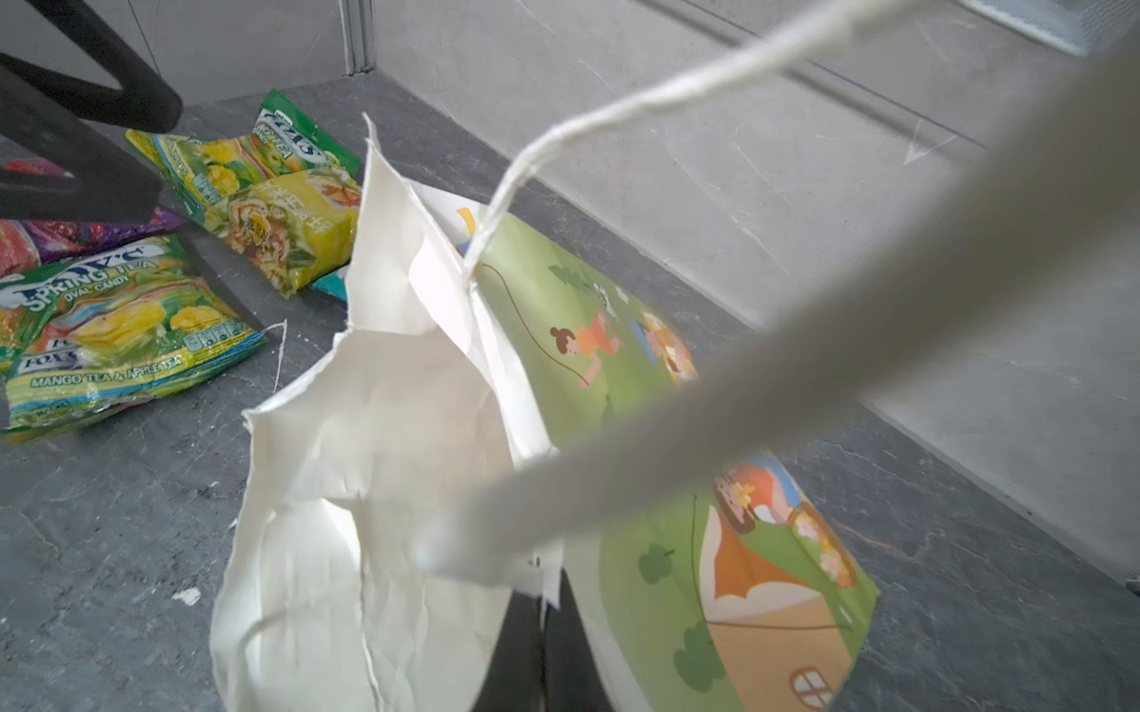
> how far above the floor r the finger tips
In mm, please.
191 millimeters.
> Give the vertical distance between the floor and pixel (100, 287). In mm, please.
31 millimeters.
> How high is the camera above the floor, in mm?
294 millimeters.
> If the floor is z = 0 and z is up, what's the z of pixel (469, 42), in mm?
92 millimeters.
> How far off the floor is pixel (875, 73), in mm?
233 millimeters.
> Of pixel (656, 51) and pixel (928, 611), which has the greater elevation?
Pixel (656, 51).
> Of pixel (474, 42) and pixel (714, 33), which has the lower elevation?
Pixel (474, 42).
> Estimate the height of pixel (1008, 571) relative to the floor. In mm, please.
0 millimeters.
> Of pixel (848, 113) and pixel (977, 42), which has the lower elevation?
Pixel (848, 113).
